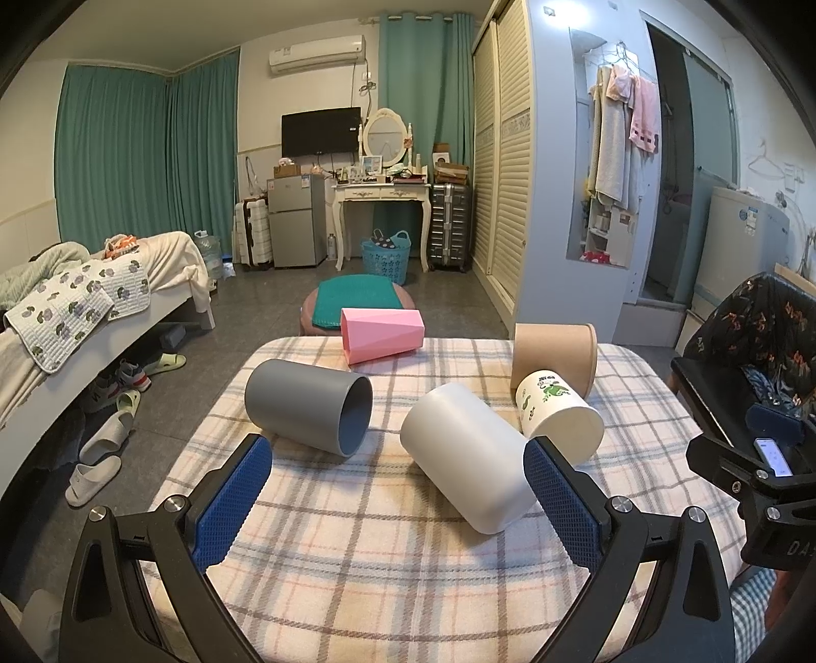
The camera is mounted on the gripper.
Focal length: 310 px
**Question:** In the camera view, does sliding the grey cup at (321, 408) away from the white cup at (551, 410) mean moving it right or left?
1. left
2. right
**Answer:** 1. left

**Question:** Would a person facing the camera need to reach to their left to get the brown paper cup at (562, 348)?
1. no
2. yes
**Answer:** 2. yes

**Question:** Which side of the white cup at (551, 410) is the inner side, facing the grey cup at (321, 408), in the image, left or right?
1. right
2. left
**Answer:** 2. left

